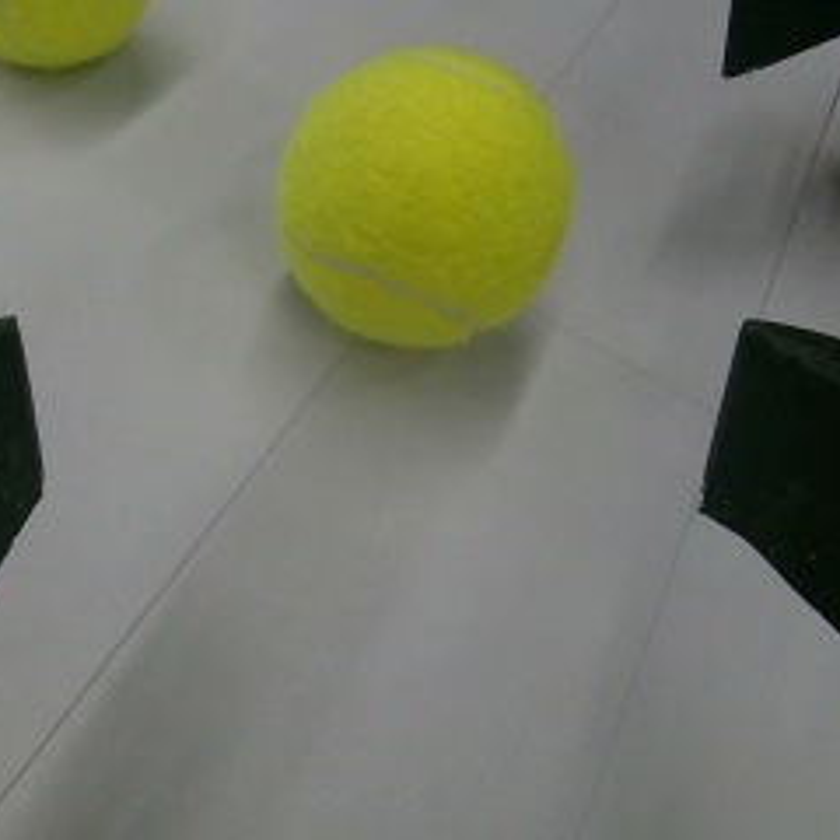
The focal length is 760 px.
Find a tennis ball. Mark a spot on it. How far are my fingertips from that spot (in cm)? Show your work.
Where the fingertips would meet: pixel (358, 387), depth ≈ 10.8 cm
Tennis ball: pixel (425, 169), depth ≈ 14.6 cm
Ahead = object depth − fingertip depth = 14.6 − 10.8 = 3.8 cm
Right of the fingertips ≈ 1.5 cm
Down from the fingertips ≈ -4.4 cm
Straight-line distance = √(ahead² + right² + down²) = √(3.8² + 1.5² + (-4.4)²) = 6.0 cm
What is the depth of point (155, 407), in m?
0.174
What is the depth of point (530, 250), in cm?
15.8
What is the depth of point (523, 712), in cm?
15.1
